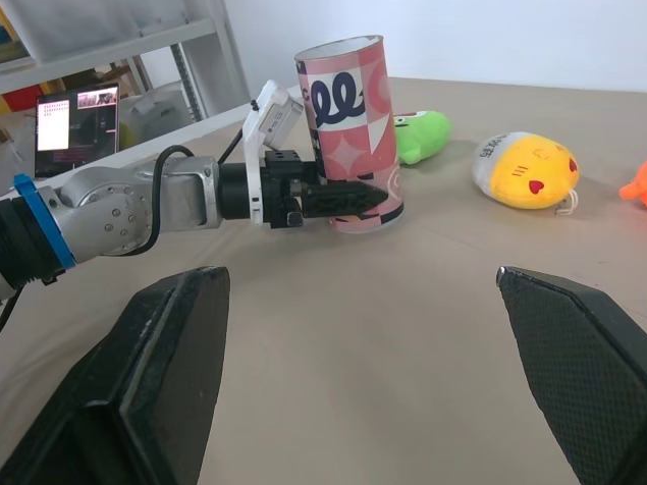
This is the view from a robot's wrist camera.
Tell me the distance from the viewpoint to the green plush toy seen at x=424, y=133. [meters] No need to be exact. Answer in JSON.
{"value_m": 0.42}

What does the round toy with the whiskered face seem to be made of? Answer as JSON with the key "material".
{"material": "soft fabric"}

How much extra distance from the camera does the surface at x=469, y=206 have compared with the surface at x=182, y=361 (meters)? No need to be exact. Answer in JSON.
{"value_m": 0.28}

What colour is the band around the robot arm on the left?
The band around the arm is blue.

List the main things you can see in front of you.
Robot arm, patterned cylinder, several small toys, laptop, shelf, table

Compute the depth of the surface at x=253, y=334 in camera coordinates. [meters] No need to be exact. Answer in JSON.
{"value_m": 0.27}

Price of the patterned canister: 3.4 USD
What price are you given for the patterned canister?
3.4 USD

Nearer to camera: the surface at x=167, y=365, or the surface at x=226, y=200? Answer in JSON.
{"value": "surface at x=167, y=365"}

